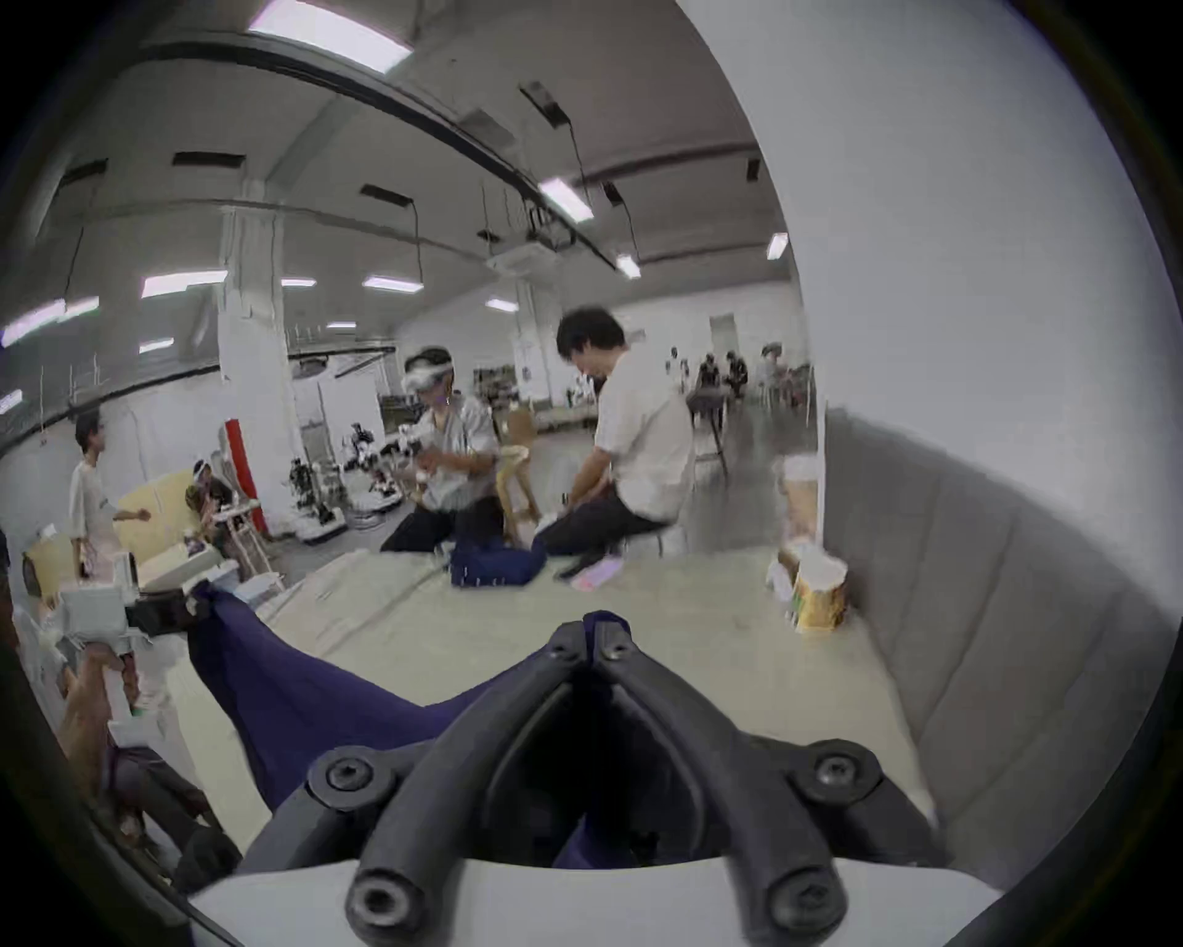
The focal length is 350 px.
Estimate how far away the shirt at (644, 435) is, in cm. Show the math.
Actual span ≈ 51.8 cm
Edges: (644, 358), (644, 516)
Span in pixels = 516 - 358 = 158 px
Distance = focal length · actual span / span in pixels = 350 · 51.8 / 158 = 114.7 cm
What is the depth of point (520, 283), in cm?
848.8
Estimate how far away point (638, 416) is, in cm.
104.6
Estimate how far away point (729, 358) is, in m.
7.741
